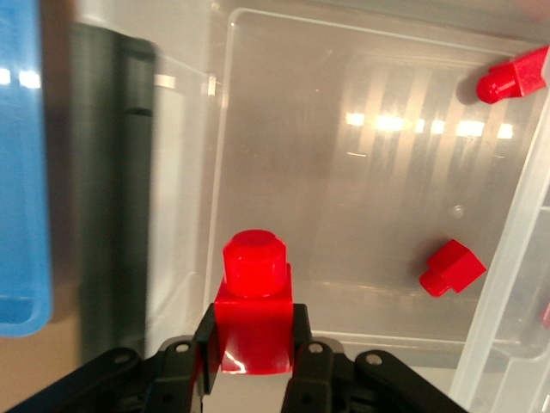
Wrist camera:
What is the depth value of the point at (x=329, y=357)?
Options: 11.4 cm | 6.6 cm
11.4 cm
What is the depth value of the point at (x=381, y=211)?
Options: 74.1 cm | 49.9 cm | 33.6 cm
33.6 cm
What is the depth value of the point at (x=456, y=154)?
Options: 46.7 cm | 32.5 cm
32.5 cm
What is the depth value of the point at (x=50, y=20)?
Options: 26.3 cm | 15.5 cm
26.3 cm
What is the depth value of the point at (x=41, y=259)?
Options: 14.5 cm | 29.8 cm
29.8 cm
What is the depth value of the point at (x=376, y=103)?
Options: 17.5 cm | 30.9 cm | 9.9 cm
30.9 cm
